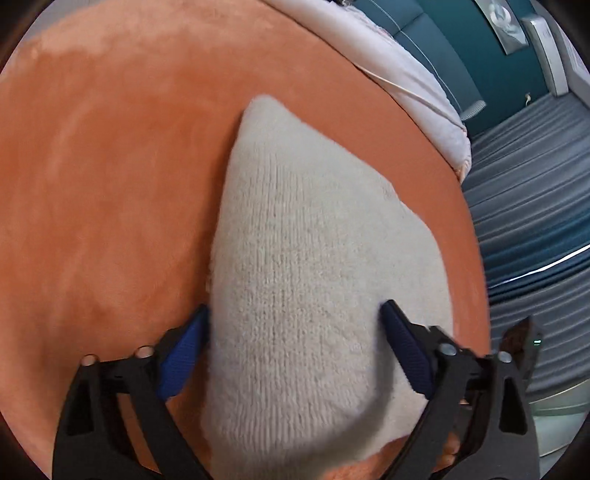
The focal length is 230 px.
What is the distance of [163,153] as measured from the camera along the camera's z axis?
0.142 m

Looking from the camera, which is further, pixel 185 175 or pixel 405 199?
pixel 405 199

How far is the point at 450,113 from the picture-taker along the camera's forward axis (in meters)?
0.905

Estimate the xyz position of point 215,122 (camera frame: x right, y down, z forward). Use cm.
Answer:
(-7.4, -11.2, 18.3)

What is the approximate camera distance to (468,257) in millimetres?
709

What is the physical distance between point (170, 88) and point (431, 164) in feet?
2.816

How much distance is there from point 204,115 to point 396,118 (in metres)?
0.703

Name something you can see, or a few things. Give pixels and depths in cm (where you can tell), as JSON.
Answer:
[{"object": "orange blanket", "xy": [110, 166], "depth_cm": 11.3}, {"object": "white duvet", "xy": [387, 66], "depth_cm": 61.3}, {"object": "cream knitted garment", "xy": [295, 258]}]

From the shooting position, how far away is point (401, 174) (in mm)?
437

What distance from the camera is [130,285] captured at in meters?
0.101

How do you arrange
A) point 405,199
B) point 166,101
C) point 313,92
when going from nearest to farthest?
point 166,101
point 313,92
point 405,199

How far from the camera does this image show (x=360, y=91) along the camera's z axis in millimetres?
502

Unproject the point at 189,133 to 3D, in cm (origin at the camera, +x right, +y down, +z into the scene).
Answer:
(-8.9, -9.2, 16.2)

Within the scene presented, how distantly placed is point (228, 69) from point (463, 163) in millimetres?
1425

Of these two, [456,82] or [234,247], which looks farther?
[456,82]

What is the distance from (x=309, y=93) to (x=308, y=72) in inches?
3.71

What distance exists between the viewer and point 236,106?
208mm

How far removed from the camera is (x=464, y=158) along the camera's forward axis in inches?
40.71
